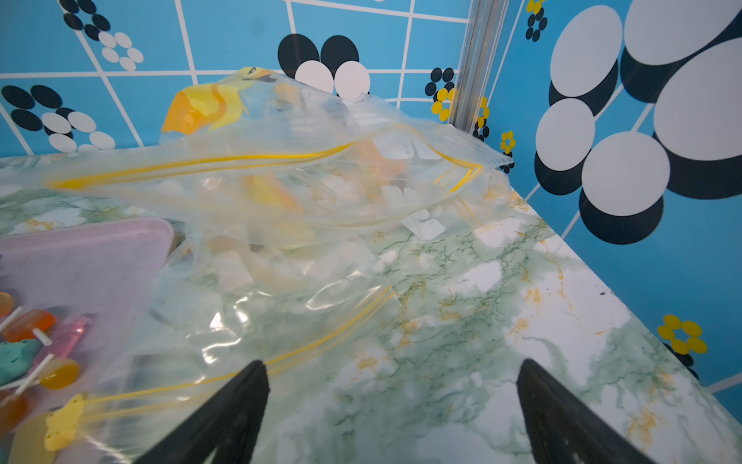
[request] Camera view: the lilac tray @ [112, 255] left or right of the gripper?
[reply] left
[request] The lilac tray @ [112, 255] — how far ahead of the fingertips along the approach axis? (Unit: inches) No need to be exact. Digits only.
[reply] 5
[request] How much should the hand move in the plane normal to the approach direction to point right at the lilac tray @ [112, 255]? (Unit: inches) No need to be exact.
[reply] left by 9; down by 1
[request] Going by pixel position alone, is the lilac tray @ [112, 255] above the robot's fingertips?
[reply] yes
